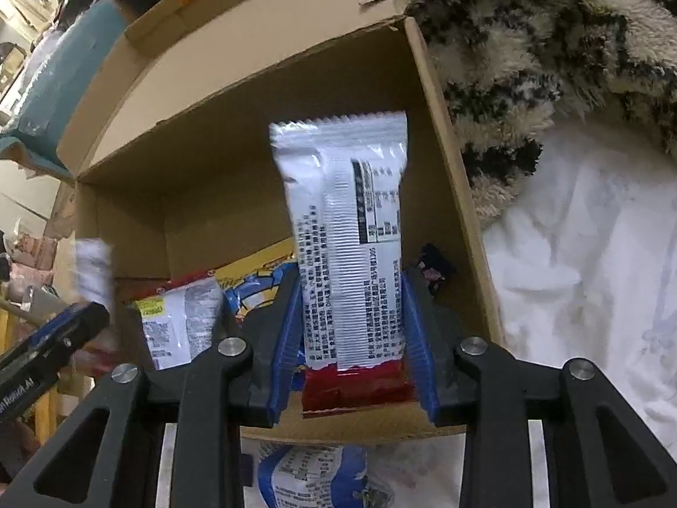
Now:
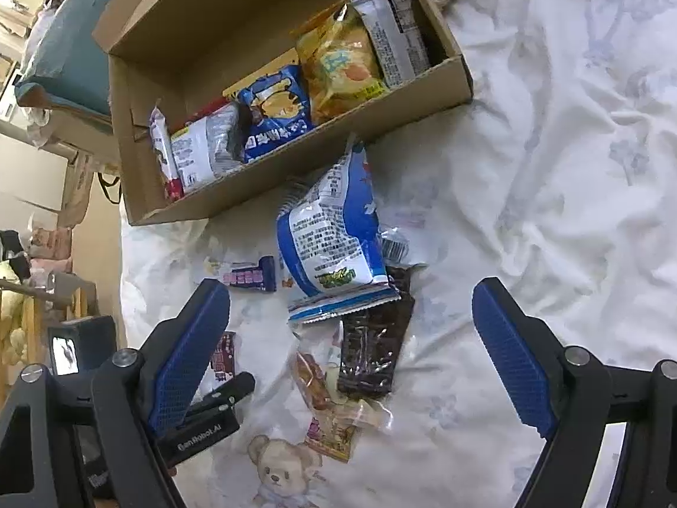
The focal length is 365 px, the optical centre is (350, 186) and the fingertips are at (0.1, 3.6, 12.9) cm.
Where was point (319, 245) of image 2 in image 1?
out of view
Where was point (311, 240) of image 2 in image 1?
out of view
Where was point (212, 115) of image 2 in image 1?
[194, 295]
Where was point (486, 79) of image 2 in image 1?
[524, 339]
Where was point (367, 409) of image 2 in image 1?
out of view
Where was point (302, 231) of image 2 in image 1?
[286, 498]
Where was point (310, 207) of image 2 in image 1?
[296, 481]
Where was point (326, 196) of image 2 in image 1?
[315, 478]
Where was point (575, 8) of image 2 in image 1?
[652, 267]
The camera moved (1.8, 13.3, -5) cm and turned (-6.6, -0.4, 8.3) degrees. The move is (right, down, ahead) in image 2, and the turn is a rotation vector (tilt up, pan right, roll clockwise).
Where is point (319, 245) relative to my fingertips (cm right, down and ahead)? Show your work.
In image 1: out of view, so can't triangulate
Estimated depth ≈ 20.7 cm
Right of the camera = (x - centre x) * depth / focal length = (319 - 350) * 20.7 / 365 = -1.8 cm
Down from the camera = (y - centre y) * depth / focal length = (245 - 186) * 20.7 / 365 = 3.3 cm
Offset = (right, down, depth) - fingertips = (-1.8, 3.3, 20.7) - (0.1, 3.6, 12.9) = (-1.9, -0.3, 7.8) cm
Between the fingers? no
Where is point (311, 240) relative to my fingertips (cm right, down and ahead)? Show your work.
In image 1: out of view, so can't triangulate
Estimated depth ≈ 21.1 cm
Right of the camera = (x - centre x) * depth / focal length = (311 - 350) * 21.1 / 365 = -2.3 cm
Down from the camera = (y - centre y) * depth / focal length = (240 - 186) * 21.1 / 365 = 3.1 cm
Offset = (right, down, depth) - fingertips = (-2.3, 3.1, 21.1) - (0.1, 3.6, 12.9) = (-2.4, -0.5, 8.2) cm
Between the fingers? no
